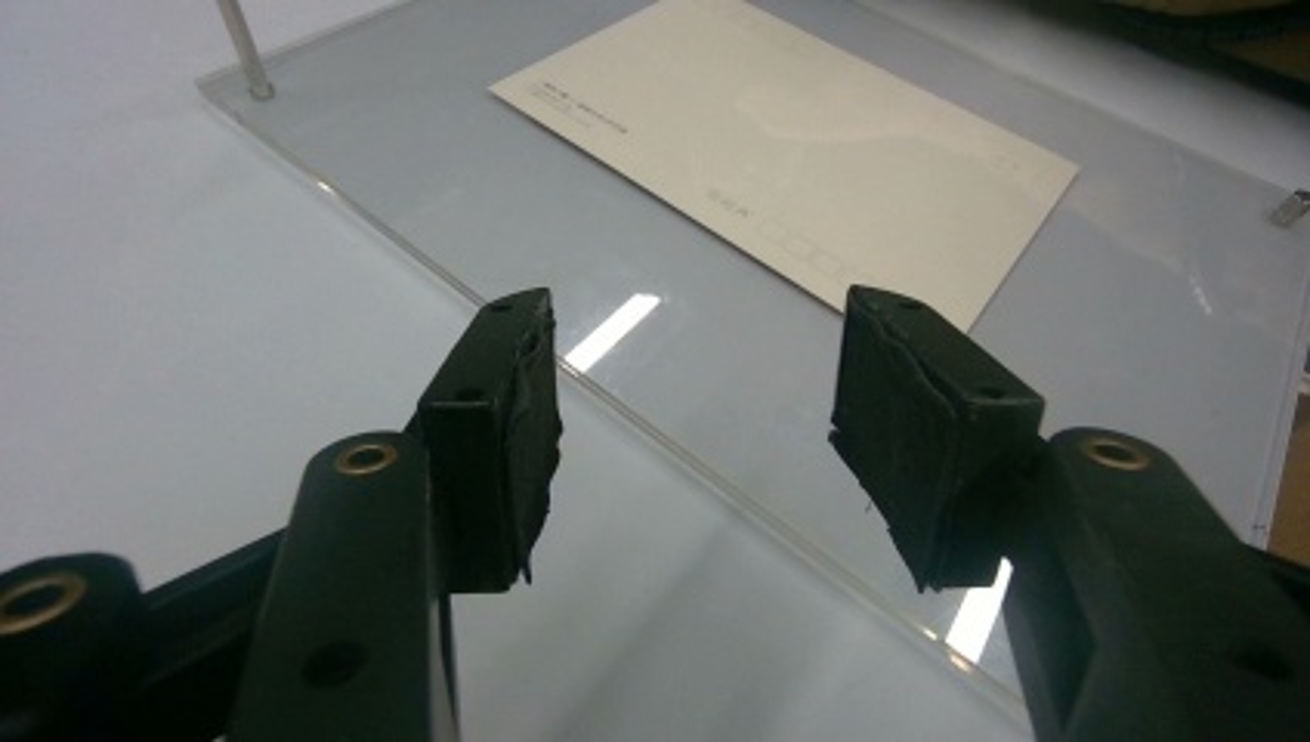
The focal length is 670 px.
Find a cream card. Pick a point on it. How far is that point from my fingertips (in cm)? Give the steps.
Where the fingertips would meet: at (685, 342), depth ~ 10.8 cm
Cream card: at (789, 140), depth ~ 24.7 cm
Ahead = object depth - fingertip depth = 24.7 - 10.8 = 13.9 cm
Right of the fingertips ~ 4.5 cm
Down from the fingertips ~ -8.1 cm
Distance = sqrt(ahead**2 + right**2 + down**2) = sqrt(13.9**2 + 4.5**2 + (-8.1)**2) = 16.7 cm
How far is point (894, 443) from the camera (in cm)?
8.9
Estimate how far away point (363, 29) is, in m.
0.26
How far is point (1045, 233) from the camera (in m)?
0.23
